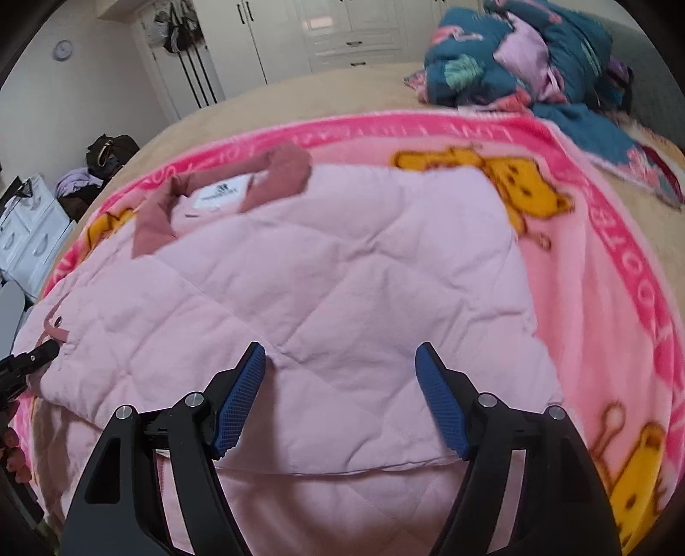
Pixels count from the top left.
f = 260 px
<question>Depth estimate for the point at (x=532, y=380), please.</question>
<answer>About 10.0 cm from the camera.</answer>
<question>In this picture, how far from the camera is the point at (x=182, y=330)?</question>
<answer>The depth is 13.5 cm.</answer>
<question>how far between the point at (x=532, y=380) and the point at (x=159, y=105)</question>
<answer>Roughly 358.5 cm.</answer>
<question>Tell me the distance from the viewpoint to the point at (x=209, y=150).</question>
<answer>Close to 43.6 cm.</answer>
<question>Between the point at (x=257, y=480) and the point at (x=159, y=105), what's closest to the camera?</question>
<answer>The closer one is the point at (x=257, y=480).</answer>
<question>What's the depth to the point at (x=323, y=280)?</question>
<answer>Somewhere near 13.9 cm.</answer>
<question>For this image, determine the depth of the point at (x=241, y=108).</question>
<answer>I'd estimate 77.8 cm.</answer>
